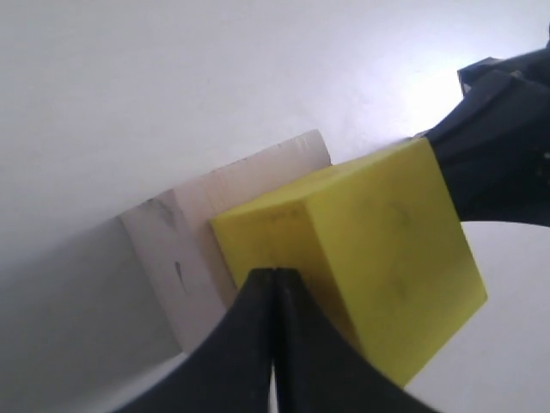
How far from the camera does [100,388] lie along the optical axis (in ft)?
0.659

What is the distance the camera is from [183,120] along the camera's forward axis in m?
0.250

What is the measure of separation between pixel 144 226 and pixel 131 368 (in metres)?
0.074

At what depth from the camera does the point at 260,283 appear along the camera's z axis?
0.104 meters

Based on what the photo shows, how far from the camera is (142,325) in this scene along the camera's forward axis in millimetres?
216

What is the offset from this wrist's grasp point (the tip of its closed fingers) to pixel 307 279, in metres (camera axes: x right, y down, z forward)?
(0.008, -0.006, 0.000)

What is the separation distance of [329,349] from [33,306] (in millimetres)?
167

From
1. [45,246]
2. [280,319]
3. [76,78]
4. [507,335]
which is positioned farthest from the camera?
[507,335]

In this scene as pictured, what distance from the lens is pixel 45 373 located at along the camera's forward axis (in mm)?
190

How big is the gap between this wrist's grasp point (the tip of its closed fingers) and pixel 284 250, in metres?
0.014

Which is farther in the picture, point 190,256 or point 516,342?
point 516,342

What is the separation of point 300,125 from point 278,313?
21.4cm

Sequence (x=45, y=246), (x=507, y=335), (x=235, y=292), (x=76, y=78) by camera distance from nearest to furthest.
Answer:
(x=235, y=292)
(x=45, y=246)
(x=76, y=78)
(x=507, y=335)

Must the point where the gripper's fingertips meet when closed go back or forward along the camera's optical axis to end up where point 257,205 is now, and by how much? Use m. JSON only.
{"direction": "forward", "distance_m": 0.020}

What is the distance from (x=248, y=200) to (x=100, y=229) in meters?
0.089

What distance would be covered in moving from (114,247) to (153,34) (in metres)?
0.125

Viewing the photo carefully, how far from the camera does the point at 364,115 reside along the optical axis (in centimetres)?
33.7

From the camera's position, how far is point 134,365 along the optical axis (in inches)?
8.31

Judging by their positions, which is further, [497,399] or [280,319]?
[497,399]

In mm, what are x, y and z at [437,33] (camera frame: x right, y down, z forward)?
(160, -150, 416)

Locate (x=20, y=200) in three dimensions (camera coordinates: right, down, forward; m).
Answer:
(-0.117, 0.006, 0.197)

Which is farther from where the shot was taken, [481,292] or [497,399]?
[497,399]

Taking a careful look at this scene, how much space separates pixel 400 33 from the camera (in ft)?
1.252

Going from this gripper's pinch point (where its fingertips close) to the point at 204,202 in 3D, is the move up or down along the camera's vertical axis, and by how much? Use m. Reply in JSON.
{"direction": "up", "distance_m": 0.026}

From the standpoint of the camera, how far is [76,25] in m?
0.226

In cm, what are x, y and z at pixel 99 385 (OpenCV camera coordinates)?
(-8.2, 9.3, 20.1)

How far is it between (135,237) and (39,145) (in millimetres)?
63
